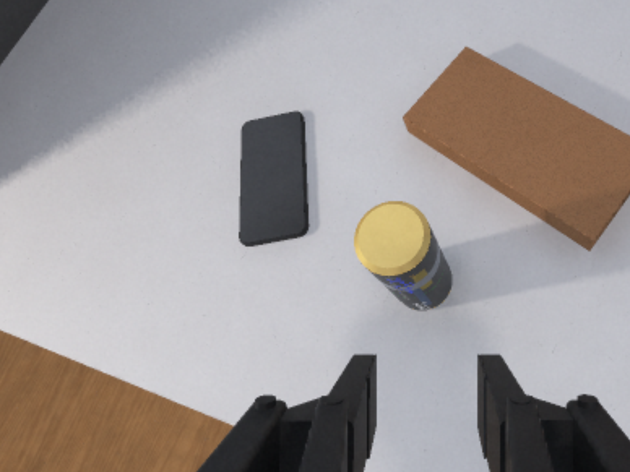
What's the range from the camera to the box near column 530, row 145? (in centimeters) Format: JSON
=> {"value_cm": 43.1}
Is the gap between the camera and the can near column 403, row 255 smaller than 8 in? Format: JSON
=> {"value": false}
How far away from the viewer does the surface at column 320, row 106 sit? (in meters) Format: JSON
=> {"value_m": 0.564}
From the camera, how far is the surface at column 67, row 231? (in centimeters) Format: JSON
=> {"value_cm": 62.4}
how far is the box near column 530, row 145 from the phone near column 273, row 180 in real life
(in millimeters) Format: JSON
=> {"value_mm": 258}
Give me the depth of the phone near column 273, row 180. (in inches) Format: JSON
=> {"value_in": 21.4}
